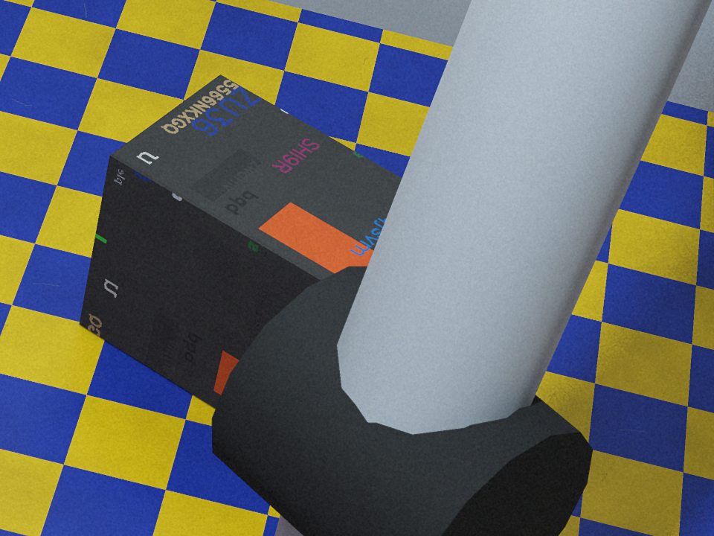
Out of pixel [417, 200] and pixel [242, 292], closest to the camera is pixel [417, 200].
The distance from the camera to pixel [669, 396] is 99.8 centimetres.
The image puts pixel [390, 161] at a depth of 107.0 centimetres.
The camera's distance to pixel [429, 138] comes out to 64.1 centimetres.
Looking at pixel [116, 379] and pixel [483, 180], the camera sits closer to pixel [483, 180].
